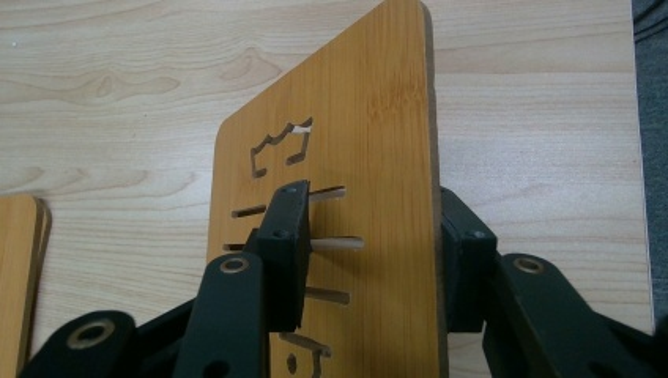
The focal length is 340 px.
The z-distance from the camera to the spot at 73,65 is 235 millimeters.
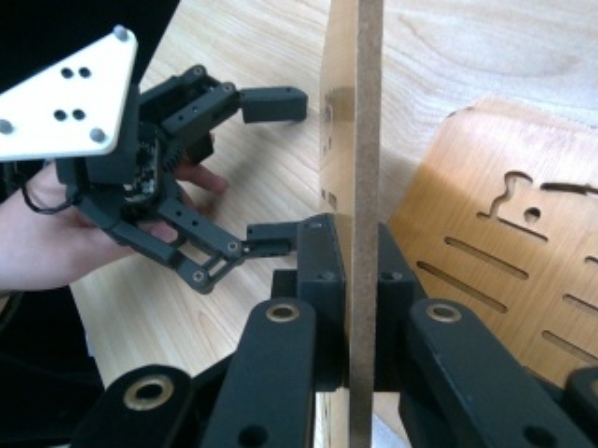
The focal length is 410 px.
The z-distance from the camera to the flat board at 565,271 is 141 millimeters.
